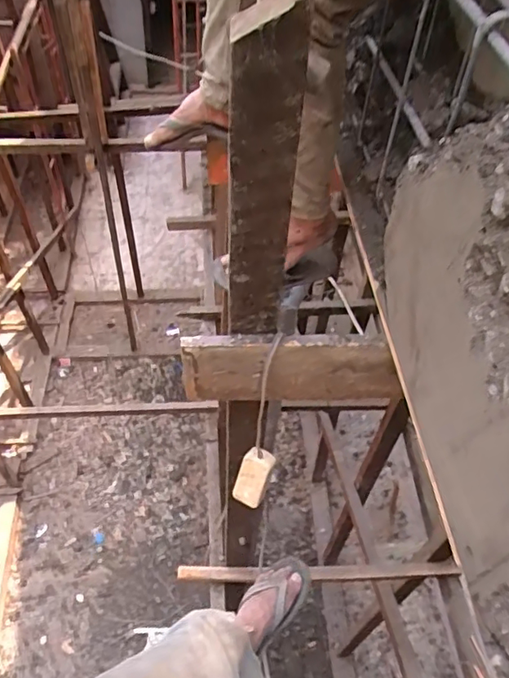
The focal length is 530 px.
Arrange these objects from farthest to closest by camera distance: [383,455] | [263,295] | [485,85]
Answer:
[383,455] → [485,85] → [263,295]

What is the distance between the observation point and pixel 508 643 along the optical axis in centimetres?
49.4

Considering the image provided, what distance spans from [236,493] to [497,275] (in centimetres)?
67.5

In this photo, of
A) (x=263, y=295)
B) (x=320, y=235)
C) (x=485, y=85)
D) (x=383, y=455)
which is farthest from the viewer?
(x=383, y=455)

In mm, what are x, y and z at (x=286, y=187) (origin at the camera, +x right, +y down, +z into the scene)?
(35, -164, 574)

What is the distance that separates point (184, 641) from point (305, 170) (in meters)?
0.705

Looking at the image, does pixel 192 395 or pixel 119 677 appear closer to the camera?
pixel 119 677

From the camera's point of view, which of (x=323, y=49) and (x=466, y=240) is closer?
(x=466, y=240)

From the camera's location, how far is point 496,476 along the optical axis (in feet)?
1.635

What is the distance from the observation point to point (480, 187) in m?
0.501

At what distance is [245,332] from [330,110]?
1.207 ft

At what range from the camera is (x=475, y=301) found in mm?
535

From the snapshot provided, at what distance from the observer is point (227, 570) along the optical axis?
1629 millimetres

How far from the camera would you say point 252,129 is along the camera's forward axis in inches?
20.14

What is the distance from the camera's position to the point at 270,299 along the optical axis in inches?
27.98

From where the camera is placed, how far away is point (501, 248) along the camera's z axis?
49.2cm

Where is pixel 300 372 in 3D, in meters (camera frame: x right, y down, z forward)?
(0.070, 0.050, 0.816)

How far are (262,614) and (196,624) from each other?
410mm

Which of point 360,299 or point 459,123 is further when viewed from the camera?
point 360,299

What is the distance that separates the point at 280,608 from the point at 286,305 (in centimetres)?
74.9

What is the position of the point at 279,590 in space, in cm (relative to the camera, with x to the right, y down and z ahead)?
(4.8, 49.1, 104.6)

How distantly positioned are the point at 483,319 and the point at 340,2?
17.04 inches

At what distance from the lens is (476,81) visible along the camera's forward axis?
30.62 inches
